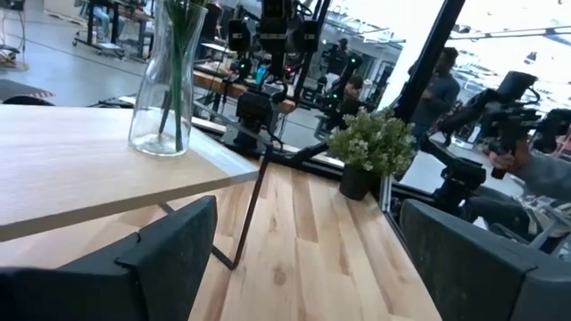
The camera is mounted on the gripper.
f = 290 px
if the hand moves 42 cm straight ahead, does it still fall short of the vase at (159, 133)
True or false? False.
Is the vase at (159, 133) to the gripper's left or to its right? Left.
